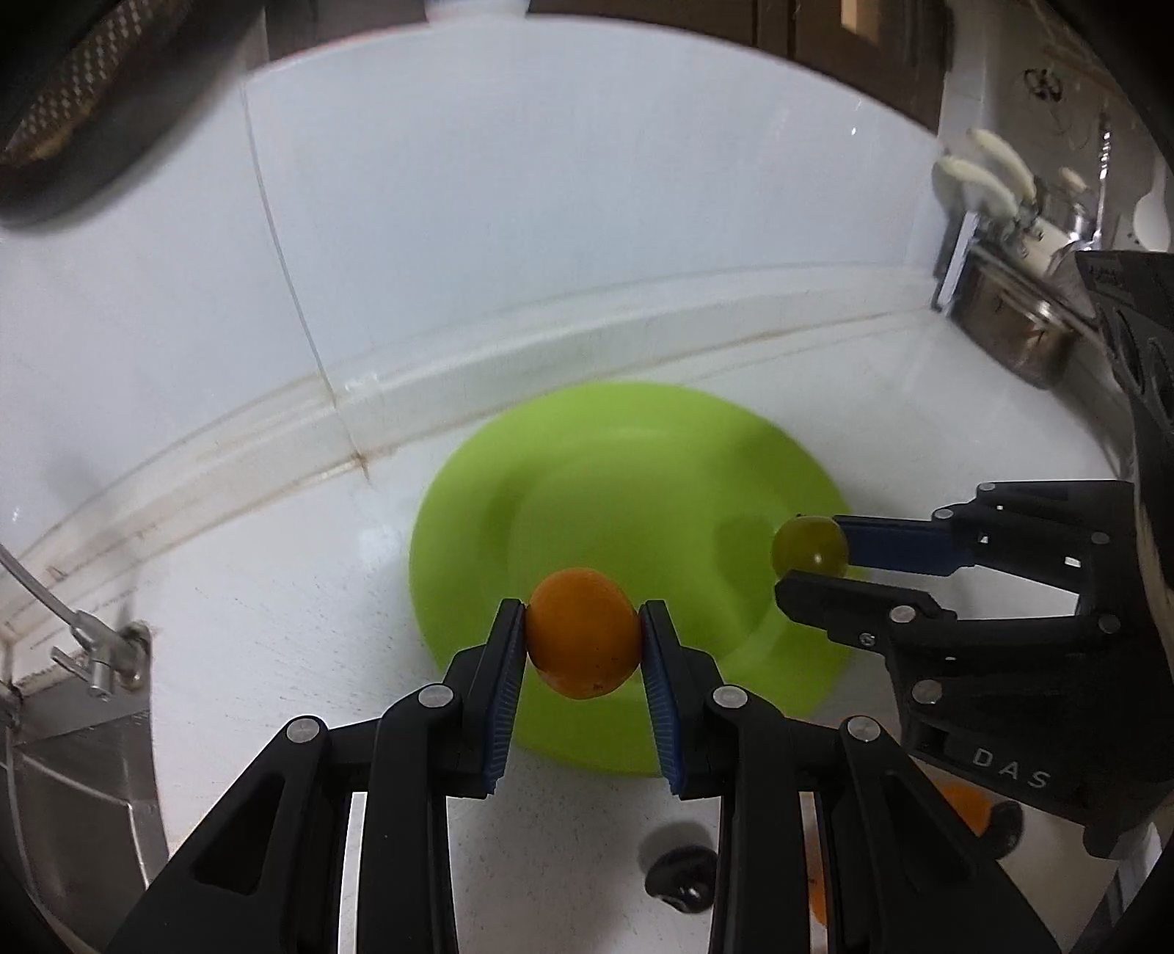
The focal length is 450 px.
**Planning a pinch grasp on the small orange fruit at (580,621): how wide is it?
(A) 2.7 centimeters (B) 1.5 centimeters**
(A)

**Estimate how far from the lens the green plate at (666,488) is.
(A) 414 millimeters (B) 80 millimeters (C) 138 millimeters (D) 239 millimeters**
(D)

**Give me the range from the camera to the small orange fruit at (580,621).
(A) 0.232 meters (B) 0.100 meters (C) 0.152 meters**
(B)

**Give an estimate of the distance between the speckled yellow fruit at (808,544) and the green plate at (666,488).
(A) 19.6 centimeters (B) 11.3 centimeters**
(B)

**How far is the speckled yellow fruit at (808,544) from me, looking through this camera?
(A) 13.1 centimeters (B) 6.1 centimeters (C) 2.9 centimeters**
(A)

